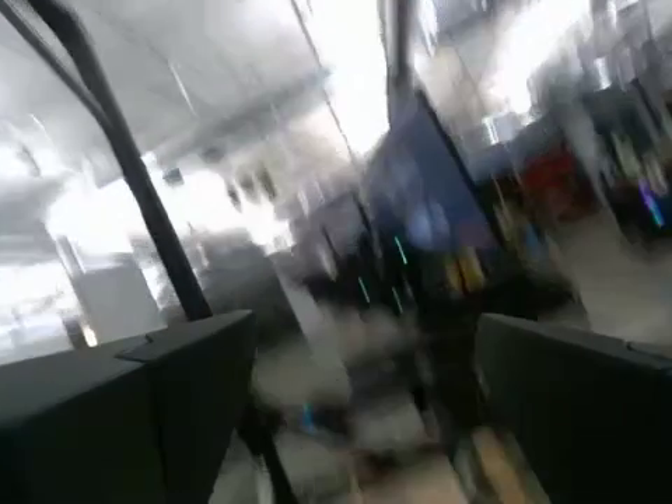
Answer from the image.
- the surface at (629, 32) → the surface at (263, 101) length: 121 in
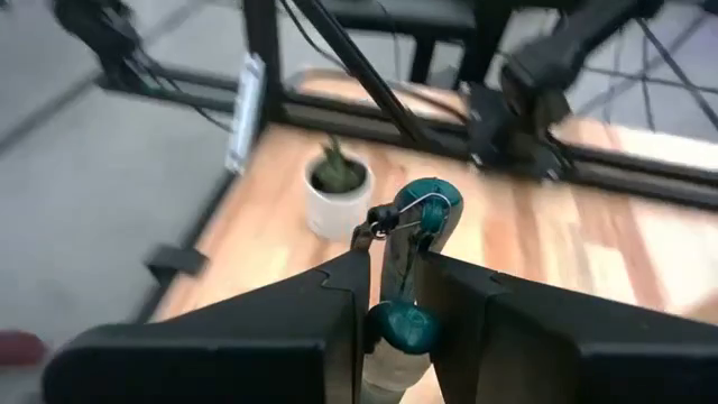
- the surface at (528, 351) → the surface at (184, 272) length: 16 in
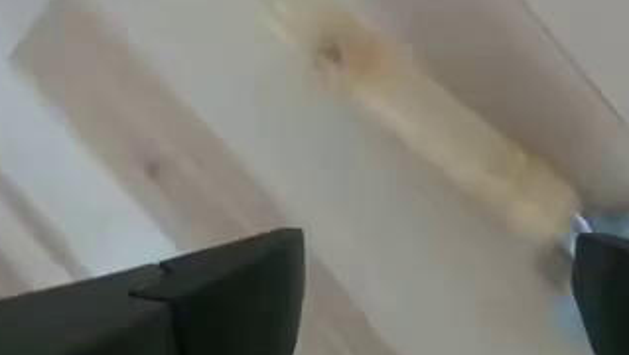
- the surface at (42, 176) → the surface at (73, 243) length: 1 in
